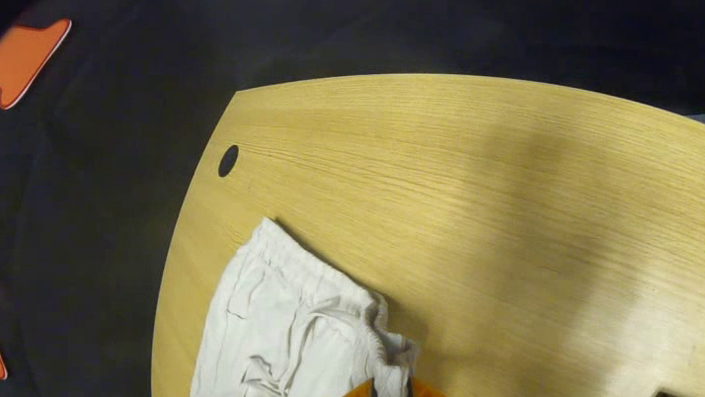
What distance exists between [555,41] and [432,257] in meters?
0.740

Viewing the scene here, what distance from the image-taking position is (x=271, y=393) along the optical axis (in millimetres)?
224

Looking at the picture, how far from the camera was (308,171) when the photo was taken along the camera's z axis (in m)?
0.311

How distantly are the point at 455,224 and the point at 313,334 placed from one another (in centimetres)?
14.0

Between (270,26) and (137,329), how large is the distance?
0.695 metres

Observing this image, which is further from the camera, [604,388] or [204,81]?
[204,81]

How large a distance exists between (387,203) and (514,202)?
94 mm

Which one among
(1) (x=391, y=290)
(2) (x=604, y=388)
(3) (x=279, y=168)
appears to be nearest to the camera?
(2) (x=604, y=388)

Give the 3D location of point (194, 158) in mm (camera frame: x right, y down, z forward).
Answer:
(-295, -94, 535)

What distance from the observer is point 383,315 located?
0.191m

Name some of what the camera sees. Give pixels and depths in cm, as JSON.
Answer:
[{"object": "trousers", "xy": [266, 359], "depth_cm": 24.6}, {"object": "table", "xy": [542, 231], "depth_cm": 15.7}]

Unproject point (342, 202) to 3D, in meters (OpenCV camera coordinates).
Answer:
(-0.009, 0.004, 0.265)

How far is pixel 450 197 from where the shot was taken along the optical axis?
20.4cm

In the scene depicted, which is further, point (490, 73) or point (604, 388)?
point (490, 73)

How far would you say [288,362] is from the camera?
0.223 m

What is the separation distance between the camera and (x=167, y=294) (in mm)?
472

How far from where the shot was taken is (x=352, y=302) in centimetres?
20.9

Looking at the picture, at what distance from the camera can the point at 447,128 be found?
22.7 cm
